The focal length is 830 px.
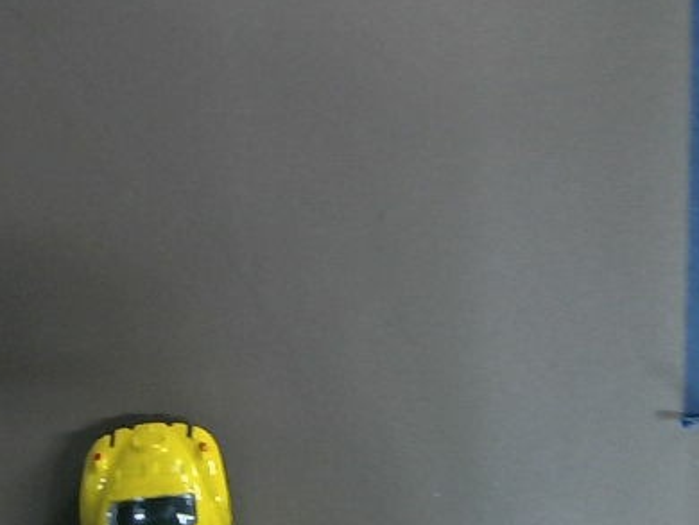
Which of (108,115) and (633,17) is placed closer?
(108,115)

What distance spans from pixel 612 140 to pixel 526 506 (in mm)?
130

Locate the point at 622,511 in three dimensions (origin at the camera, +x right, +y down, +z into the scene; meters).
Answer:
(0.098, 0.089, 0.301)

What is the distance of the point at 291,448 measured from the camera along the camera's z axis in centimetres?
27.9

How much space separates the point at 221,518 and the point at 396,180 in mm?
123

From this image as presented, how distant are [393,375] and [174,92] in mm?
118

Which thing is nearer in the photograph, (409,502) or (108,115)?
(108,115)

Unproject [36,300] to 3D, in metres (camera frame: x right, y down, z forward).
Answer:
(-0.101, 0.012, 0.260)

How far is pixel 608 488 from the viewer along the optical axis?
30.0 centimetres

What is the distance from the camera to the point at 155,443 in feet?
0.825

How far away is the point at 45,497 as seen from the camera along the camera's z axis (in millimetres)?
266

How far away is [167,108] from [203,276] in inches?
2.17

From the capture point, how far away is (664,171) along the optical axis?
291 mm

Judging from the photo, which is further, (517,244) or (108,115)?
(517,244)

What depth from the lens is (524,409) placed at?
11.48 inches

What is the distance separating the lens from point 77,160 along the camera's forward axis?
25.9cm

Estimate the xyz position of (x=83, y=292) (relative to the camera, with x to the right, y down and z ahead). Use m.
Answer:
(-0.086, 0.010, 0.262)

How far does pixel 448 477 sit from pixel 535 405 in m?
0.039

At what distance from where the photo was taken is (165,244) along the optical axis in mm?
265

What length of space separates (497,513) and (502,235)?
98mm

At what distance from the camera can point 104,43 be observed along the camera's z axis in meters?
0.257
